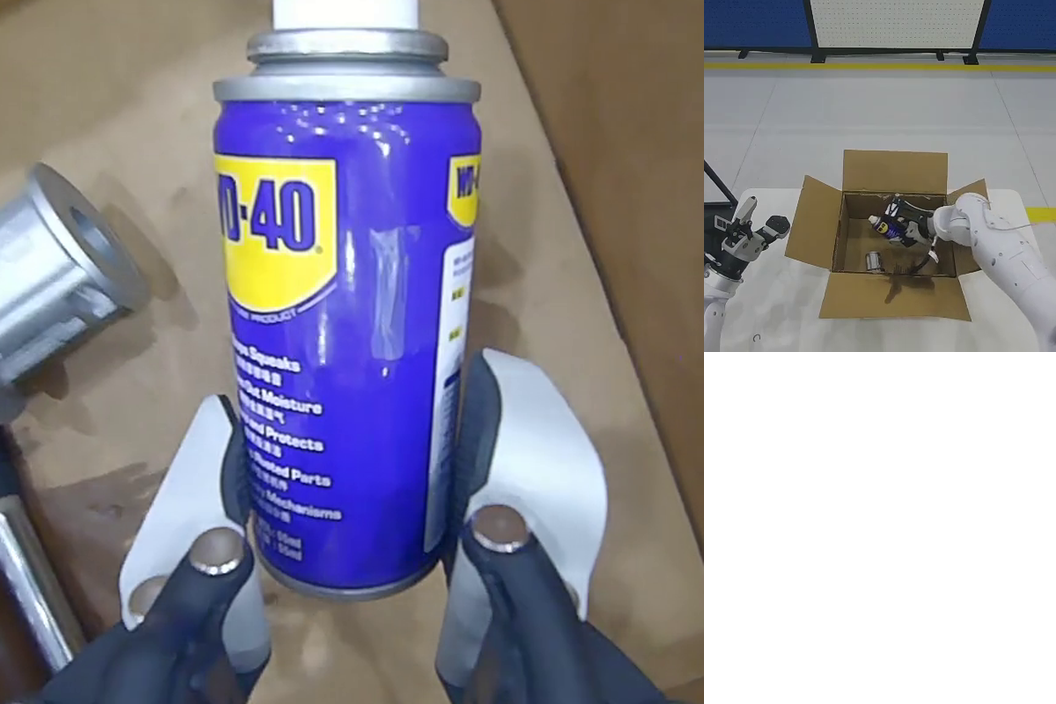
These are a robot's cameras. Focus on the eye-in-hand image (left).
[request] Need the farther of the spot at pixel (312, 279) and the spot at pixel (131, 517) from the camera.
1: the spot at pixel (131, 517)
2: the spot at pixel (312, 279)
[reply] 1
[request] I'm trying to figure out if the spot at pixel (602, 90) or the blue spray can near (345, 307) is closer to the camera. Which?
1: the spot at pixel (602, 90)
2: the blue spray can near (345, 307)
[reply] 2
[request] Depth estimate for the spot at pixel (281, 616), please.
1: 51.6 cm
2: 19.3 cm
3: 31.6 cm
[reply] 2
[request] Estimate the distance from the camera to the spot at pixel (695, 45).
1: 13.5 cm
2: 9.4 cm
[reply] 2
[request] Tell me if the spot at pixel (418, 473) is nearer to the camera than 4.9 cm.
1: Yes
2: No
[reply] 2
[request] How far does the camera sit from the spot at pixel (117, 595)?
1: 28.3 cm
2: 20.0 cm
[reply] 2
[request] The blue spray can near (345, 307) from the spot at pixel (695, 45), distance?
1: 7.3 cm
2: 3.8 cm
3: 1.0 cm
4: 1.9 cm
[reply] 1
[request] If you measured straight from the spot at pixel (117, 595) to the spot at pixel (602, 90) with a ruler, what would you get?
1: 9.6 cm
2: 4.4 cm
3: 45.5 cm
4: 20.9 cm
[reply] 4
